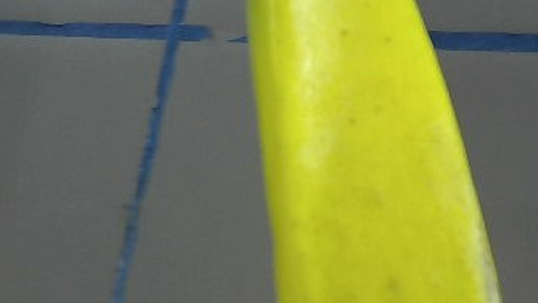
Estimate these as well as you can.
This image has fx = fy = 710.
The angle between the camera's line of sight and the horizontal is 59 degrees.
